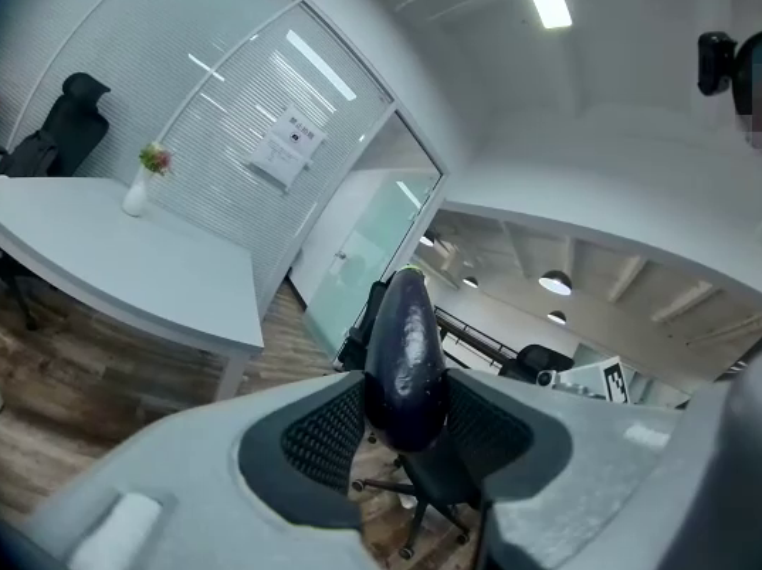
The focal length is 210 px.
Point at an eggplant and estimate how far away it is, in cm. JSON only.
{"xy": [405, 394], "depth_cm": 9.1}
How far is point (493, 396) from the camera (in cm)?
7.1
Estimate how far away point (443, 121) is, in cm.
199.9
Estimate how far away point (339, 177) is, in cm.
151.3
